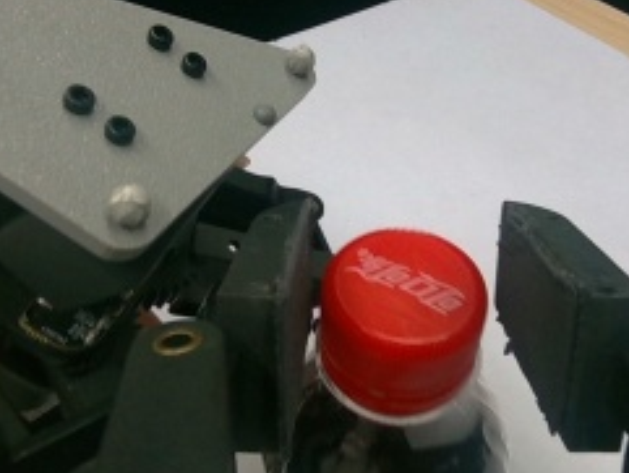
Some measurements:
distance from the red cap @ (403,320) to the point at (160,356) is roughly 35 millimetres
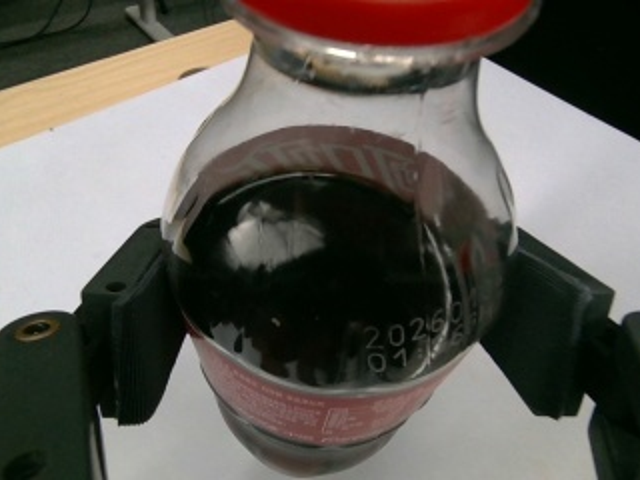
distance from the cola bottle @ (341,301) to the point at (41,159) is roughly 301 millimetres
